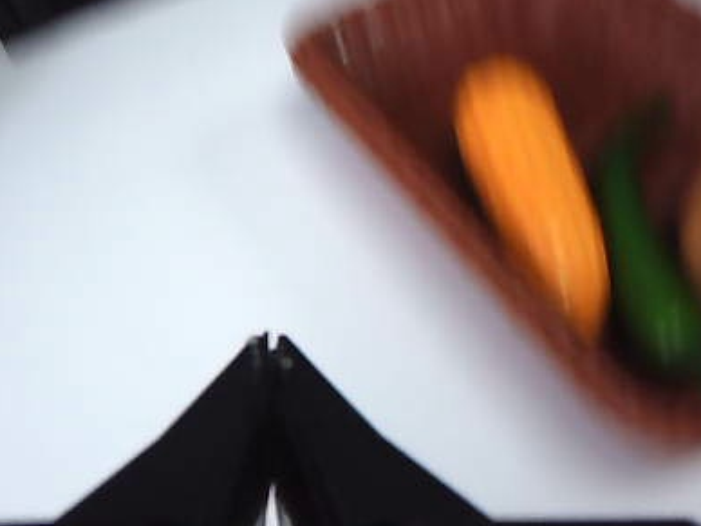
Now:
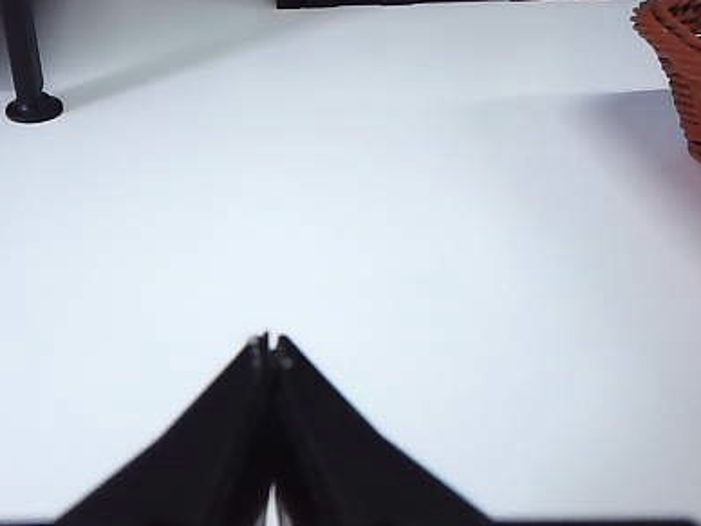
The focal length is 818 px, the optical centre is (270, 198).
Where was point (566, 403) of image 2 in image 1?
hidden
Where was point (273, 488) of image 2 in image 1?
on the gripper
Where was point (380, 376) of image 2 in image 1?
hidden
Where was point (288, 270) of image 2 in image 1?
[82, 373]
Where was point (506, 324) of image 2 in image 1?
hidden
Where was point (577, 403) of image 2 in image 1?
hidden
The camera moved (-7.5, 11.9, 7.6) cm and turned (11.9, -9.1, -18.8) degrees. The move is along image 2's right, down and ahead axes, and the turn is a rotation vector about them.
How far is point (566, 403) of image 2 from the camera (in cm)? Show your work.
In image 1: hidden, so can't triangulate
Depth ≈ 26.8 cm
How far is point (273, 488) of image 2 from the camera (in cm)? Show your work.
In image 1: it moves with the camera, so can't triangulate
Depth ≈ 11.7 cm
